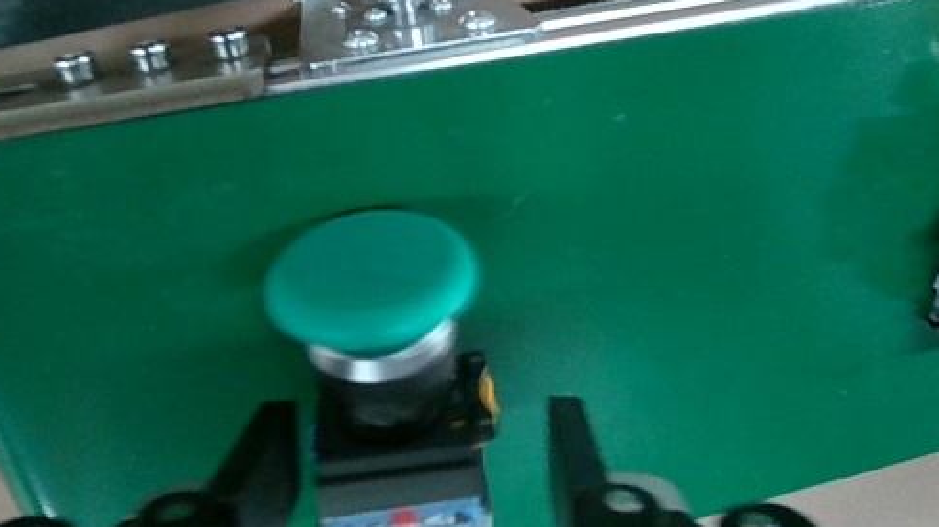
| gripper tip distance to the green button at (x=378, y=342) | 0.04 metres |
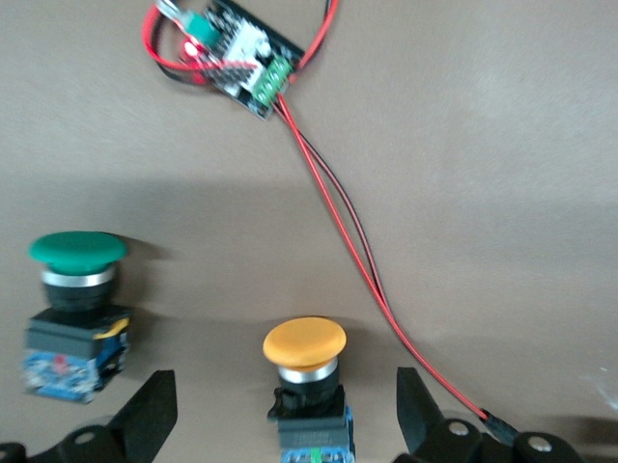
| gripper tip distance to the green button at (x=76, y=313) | 0.11 metres |
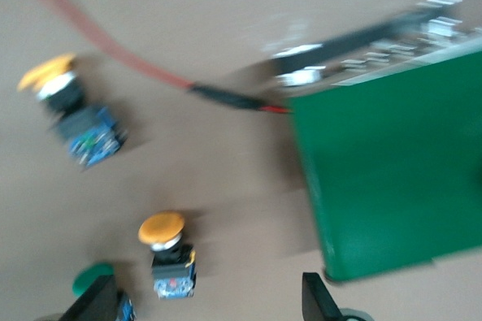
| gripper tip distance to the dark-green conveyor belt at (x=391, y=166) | 0.14 metres |
